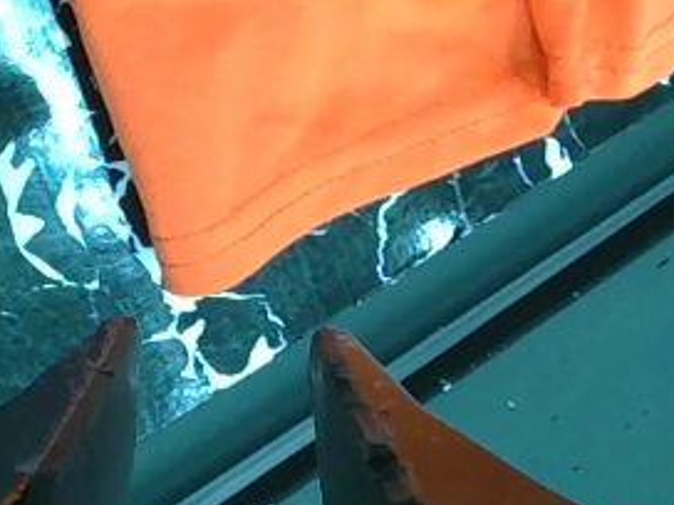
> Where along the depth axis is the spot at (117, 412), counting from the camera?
12.7 centimeters
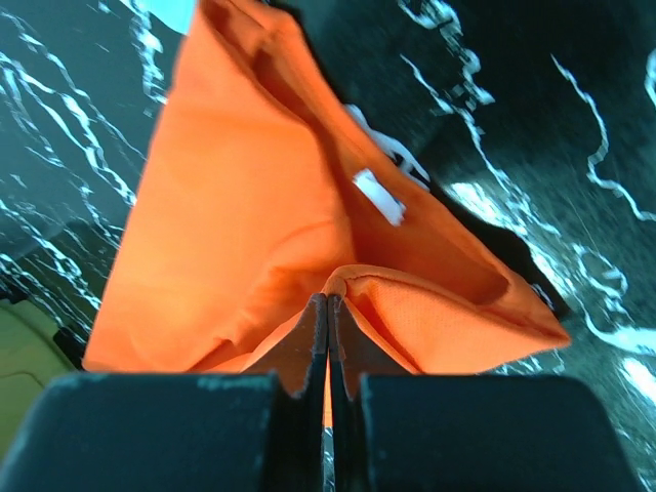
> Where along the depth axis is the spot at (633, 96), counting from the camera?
11.9 centimeters
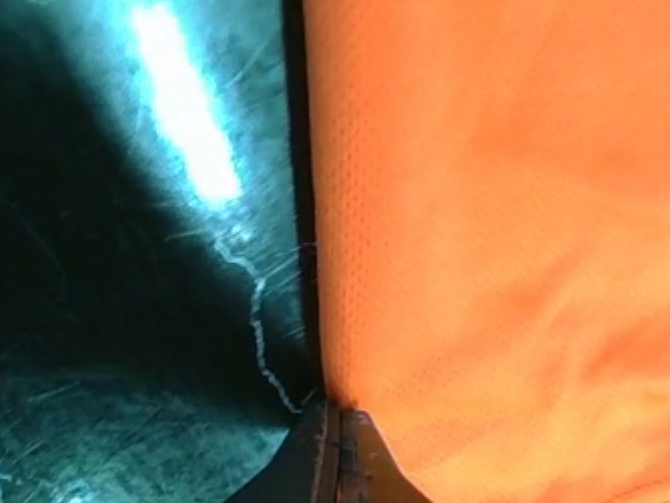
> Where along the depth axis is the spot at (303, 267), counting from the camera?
13.5 centimeters
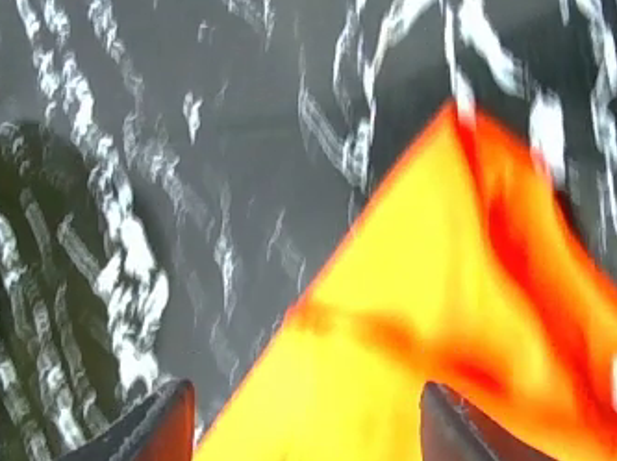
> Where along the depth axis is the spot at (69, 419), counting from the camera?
45.6 centimeters
